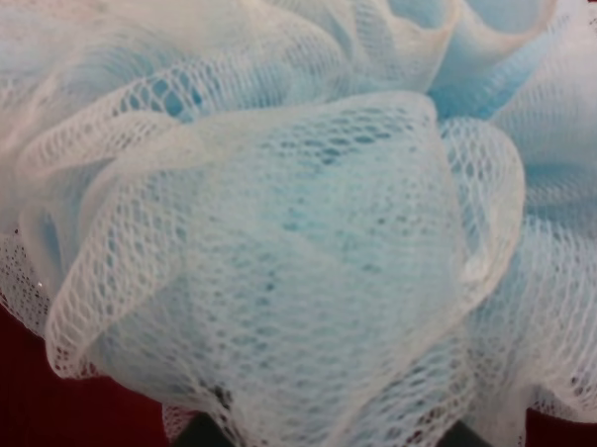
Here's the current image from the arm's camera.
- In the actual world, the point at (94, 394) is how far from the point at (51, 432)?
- approximately 3.2 centimeters
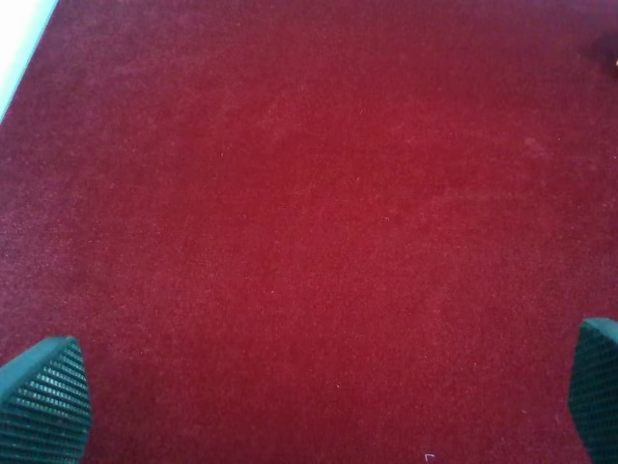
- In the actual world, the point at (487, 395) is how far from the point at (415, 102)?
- approximately 25.6 centimeters
